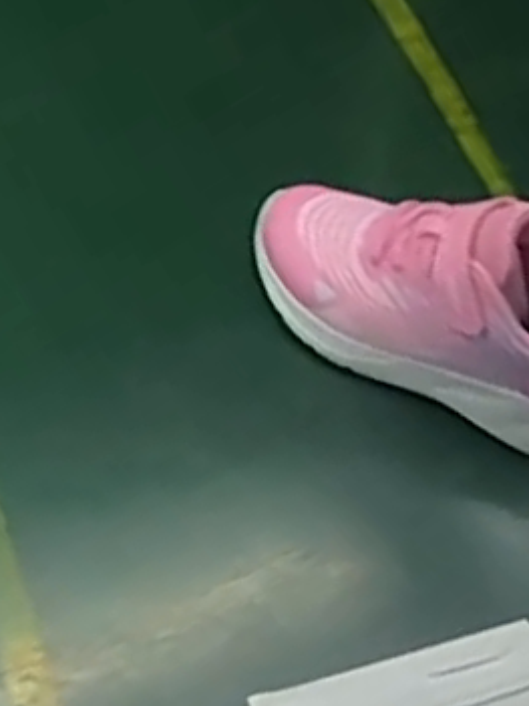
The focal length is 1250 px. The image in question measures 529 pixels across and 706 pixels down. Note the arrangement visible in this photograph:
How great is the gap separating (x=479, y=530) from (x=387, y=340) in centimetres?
12.0

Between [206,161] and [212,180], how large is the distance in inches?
0.68

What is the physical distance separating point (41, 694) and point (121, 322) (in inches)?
9.55

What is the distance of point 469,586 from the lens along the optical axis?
27.32 inches

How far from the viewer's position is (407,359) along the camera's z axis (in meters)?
0.658

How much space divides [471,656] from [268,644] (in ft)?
0.313

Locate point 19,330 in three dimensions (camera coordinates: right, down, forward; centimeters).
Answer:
(-14.6, -1.3, 75.6)

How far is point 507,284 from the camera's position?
624mm

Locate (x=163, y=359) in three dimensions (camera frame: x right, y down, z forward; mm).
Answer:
(-57, 4, 720)

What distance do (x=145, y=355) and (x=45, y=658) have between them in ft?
0.668

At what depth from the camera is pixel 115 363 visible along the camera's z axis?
2.403 feet

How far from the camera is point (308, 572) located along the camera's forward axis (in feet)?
2.013

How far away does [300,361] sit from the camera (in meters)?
0.695

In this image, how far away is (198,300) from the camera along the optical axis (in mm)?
720

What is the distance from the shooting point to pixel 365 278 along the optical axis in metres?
0.664

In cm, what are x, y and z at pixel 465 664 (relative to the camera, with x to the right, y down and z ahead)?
(9.0, 13.9, 54.9)

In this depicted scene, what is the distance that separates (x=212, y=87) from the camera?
1.032m
